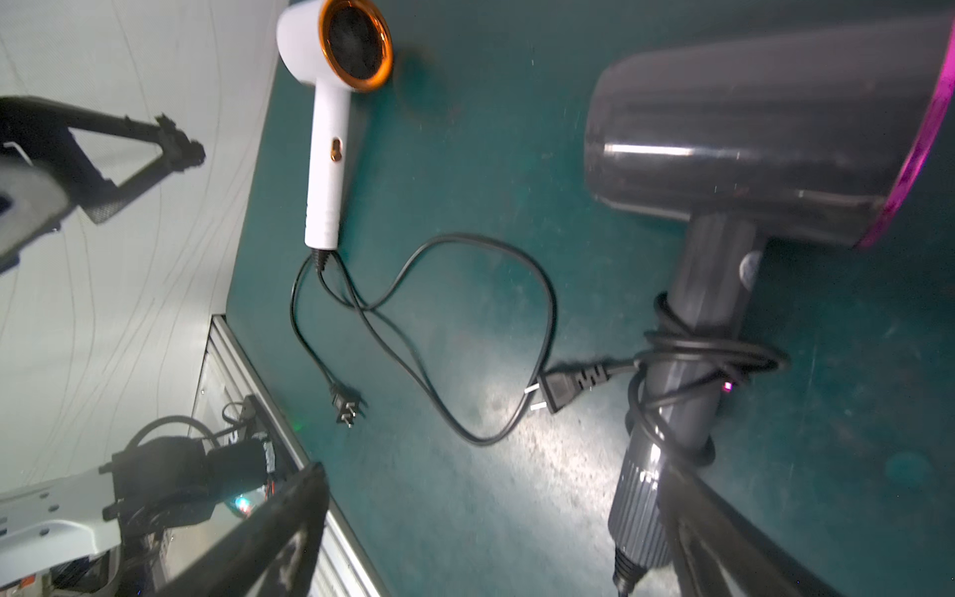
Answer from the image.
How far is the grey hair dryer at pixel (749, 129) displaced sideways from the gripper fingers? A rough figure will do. In the left-right direction, the grey hair dryer at pixel (749, 129) is displaced from the claw by 10cm to the right.
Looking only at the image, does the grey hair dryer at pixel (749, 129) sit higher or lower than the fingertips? The grey hair dryer at pixel (749, 129) is higher in the image.
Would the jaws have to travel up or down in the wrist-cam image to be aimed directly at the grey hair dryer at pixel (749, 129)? Going by the hand-eye camera, the hand must shift toward the grey hair dryer at pixel (749, 129) up.
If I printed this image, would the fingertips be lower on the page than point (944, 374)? Yes.
